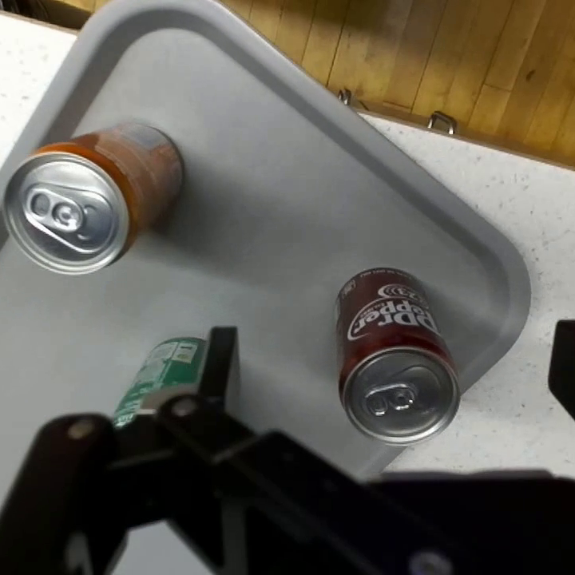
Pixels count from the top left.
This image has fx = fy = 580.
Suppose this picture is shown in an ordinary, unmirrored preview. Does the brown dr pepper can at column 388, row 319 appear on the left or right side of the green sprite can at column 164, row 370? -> right
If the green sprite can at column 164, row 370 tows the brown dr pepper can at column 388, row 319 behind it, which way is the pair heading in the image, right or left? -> left
